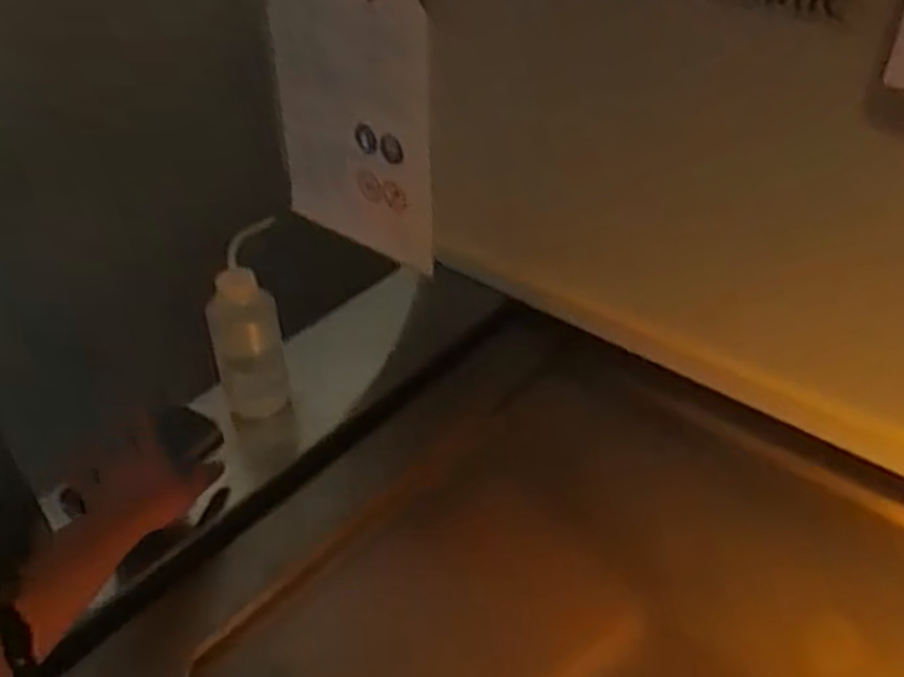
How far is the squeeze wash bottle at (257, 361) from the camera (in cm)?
86.9
